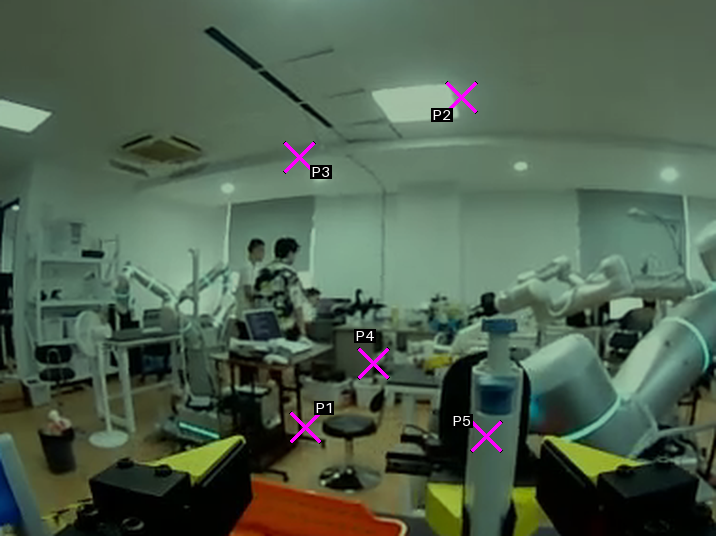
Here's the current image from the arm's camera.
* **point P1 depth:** 10 ft.
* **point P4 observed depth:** 13 ft.
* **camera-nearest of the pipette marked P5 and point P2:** The pipette marked P5.
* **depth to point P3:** 13 ft.
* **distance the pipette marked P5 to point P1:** 10 ft.
